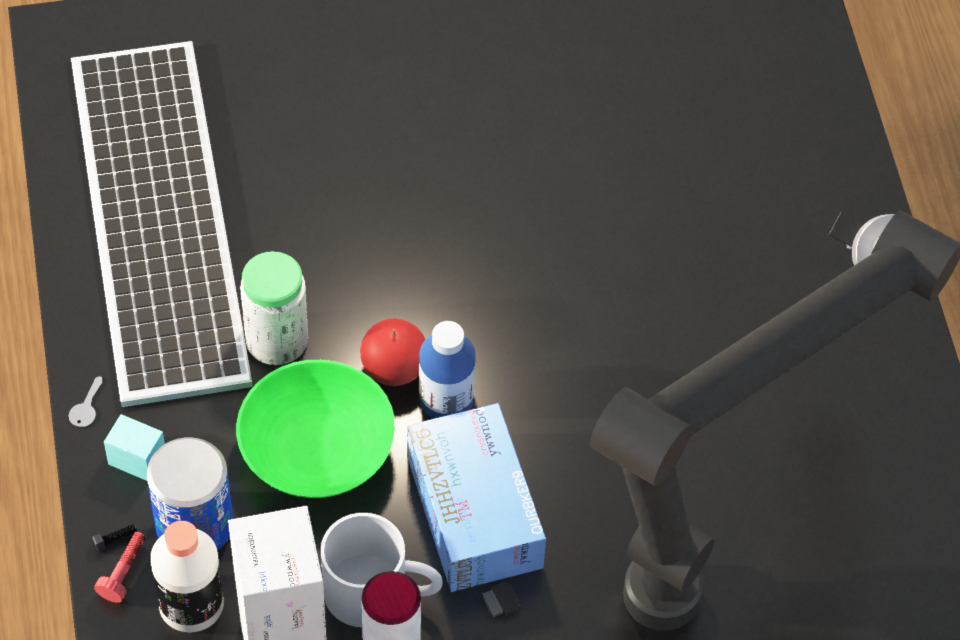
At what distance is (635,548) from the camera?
241.9 centimetres

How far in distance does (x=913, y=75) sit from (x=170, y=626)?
168.4 centimetres

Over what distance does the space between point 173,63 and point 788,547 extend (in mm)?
841

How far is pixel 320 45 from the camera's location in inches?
112.80

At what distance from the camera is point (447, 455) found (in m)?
2.53

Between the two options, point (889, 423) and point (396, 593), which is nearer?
point (396, 593)

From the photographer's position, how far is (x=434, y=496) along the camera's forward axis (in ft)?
8.21

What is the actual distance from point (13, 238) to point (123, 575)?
117.1 centimetres

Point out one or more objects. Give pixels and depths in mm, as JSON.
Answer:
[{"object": "block", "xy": [132, 446], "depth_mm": 2542}, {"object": "box", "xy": [475, 497], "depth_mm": 2502}]

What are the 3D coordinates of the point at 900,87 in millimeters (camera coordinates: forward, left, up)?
(3749, -594, 329)

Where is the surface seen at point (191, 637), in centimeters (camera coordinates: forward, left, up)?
(248.5, 27.0, -29.8)

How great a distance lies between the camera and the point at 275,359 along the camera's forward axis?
2.63 m

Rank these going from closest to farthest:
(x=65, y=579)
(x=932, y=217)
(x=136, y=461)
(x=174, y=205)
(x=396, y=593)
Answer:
(x=396, y=593) → (x=136, y=461) → (x=174, y=205) → (x=65, y=579) → (x=932, y=217)

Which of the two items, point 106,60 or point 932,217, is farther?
point 932,217

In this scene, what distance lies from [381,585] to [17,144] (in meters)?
1.48

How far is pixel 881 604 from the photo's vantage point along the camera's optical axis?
252.0 cm

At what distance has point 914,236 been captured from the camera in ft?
7.33

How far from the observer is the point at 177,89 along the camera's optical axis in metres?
2.81
